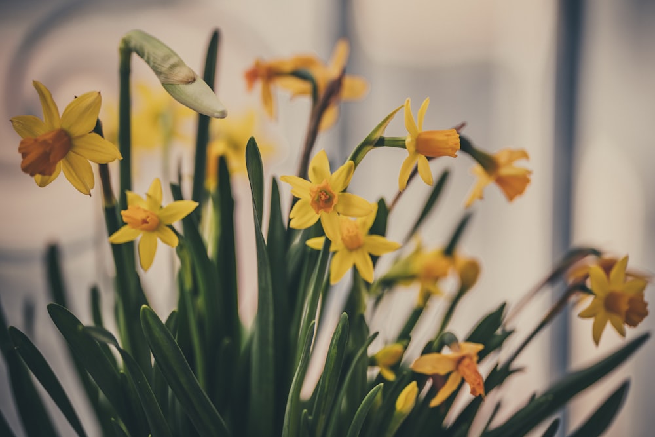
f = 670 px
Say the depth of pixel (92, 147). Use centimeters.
28.3 cm.

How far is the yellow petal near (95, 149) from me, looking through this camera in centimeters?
28.2 cm.

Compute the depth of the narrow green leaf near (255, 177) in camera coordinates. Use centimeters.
30.3 cm.

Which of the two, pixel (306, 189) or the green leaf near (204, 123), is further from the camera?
The green leaf near (204, 123).

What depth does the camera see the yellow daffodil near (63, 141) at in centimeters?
28.1 cm.

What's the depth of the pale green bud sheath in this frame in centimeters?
29.6 cm.

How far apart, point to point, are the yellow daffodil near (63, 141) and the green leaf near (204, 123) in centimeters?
9.5 cm.

